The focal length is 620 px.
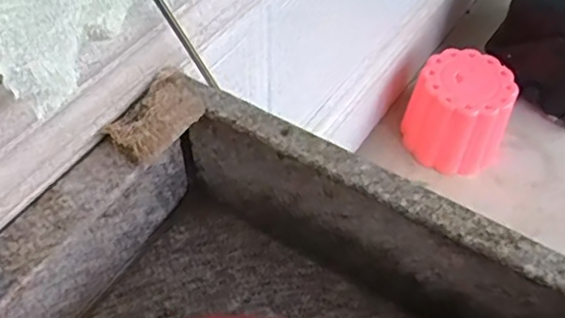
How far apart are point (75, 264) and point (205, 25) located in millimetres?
318

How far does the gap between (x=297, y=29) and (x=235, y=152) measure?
29.6 centimetres

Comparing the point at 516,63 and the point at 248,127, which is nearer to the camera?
the point at 248,127

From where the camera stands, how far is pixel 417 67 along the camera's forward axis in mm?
1674

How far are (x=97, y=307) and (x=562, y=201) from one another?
47.59 inches

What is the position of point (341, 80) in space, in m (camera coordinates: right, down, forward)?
(0.118, -0.156, 1.240)

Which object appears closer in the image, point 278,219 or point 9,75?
point 9,75

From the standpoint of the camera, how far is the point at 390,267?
73.9 centimetres

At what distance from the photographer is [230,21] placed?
788 millimetres

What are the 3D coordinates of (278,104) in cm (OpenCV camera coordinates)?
(-0.6, -9.1, 104.2)

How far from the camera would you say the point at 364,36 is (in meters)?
1.245

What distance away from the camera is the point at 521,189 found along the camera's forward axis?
62.18 inches

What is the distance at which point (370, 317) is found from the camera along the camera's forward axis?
0.771m

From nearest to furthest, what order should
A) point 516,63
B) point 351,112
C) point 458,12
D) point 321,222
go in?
point 321,222
point 351,112
point 516,63
point 458,12

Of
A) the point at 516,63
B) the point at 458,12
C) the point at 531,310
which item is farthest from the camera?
the point at 458,12

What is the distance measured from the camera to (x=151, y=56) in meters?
0.683

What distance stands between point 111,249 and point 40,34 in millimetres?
370

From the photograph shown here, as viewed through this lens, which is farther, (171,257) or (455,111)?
(455,111)

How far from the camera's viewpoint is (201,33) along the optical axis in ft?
2.440

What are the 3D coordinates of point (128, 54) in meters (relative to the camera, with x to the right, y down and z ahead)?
(-0.159, -0.108, 0.644)

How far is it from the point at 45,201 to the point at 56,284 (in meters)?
0.123

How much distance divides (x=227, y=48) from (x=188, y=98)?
0.148m

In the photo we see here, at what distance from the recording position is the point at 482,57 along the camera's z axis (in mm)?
1519
